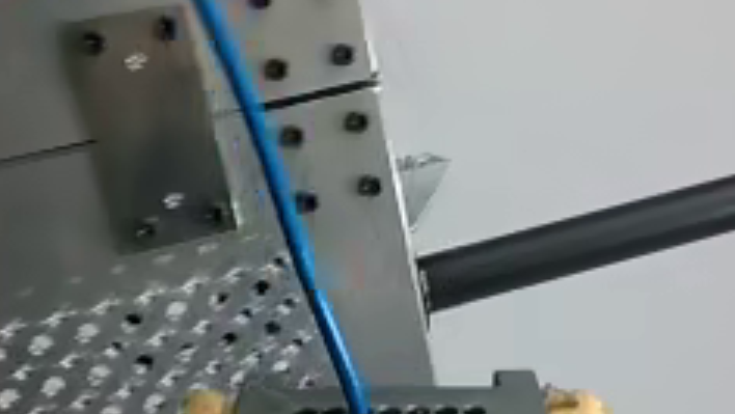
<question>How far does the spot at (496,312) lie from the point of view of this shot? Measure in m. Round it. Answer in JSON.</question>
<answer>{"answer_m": 0.49}</answer>
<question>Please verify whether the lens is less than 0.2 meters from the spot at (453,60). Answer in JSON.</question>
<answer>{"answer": false}</answer>
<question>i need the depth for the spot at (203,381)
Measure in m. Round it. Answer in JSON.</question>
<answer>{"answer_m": 0.43}</answer>
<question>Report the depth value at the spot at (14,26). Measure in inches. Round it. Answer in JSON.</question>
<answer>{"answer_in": 16}</answer>
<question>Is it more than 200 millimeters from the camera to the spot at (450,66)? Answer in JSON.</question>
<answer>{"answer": true}</answer>
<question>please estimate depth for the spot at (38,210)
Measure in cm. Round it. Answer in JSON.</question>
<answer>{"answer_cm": 41}</answer>
